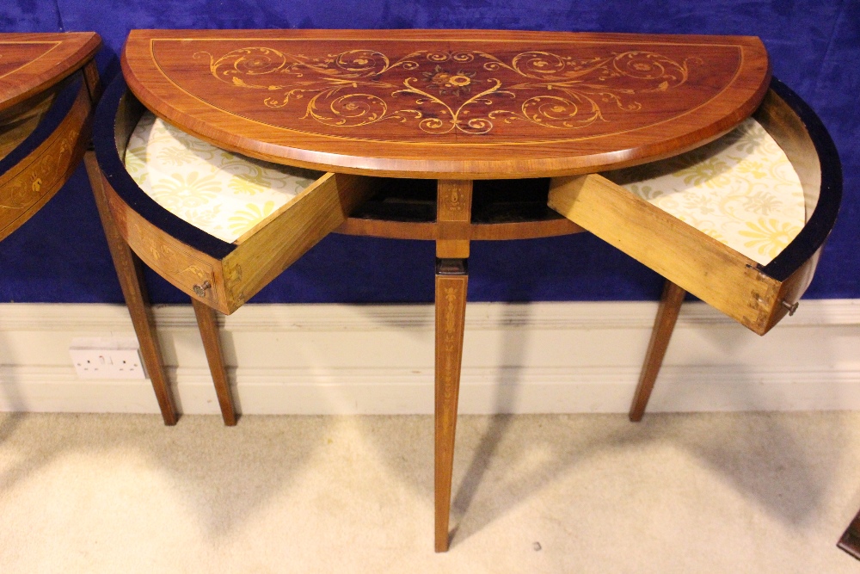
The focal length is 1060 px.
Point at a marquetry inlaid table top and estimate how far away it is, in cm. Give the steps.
Position in the image: (447, 97)
Endpoints: (127, 82), (757, 102)
Apparent span = sqrt((757 - 127)**2 + (102 - 82)**2) = 630 px
Real span ~ 95.7 cm
Depth = focal length * real span / apparent span = 1060 * 95.7 / 630 = 161.0 cm
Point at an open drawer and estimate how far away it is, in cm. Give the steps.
Position in the image: (719, 253)
Endpoints: (551, 206), (838, 204)
Apparent span = sqrt((838 - 551)**2 + (206 - 204)**2) = 287 px
Real span ~ 39.2 cm
Depth = focal length * real span / apparent span = 1060 * 39.2 / 287 = 144.8 cm
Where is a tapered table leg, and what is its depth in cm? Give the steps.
Position in the image: (450, 335)
Endpoints: (442, 552), (457, 180)
Apparent span = sqrt((457 - 442)**2 + (552 - 180)**2) = 372 px
Real span ~ 58.5 cm
Depth = focal length * real span / apparent span = 1060 * 58.5 / 372 = 166.7 cm
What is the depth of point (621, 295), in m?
2.197
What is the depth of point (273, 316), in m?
2.187
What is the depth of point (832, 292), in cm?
220.4
